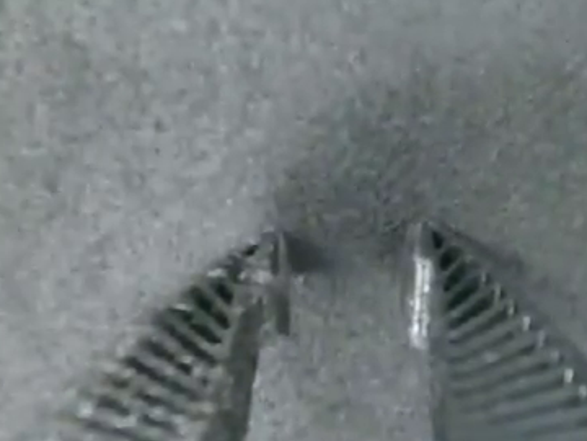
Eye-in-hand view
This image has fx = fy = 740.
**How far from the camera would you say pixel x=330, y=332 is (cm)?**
14.2cm.

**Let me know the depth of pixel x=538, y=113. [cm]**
12.2cm.

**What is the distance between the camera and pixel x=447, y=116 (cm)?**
It's about 12.4cm away.

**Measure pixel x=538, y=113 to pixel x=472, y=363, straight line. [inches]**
Just about 1.9in.

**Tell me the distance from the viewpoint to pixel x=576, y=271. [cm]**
Approximately 13.3cm.

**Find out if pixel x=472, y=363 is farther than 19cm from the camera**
no

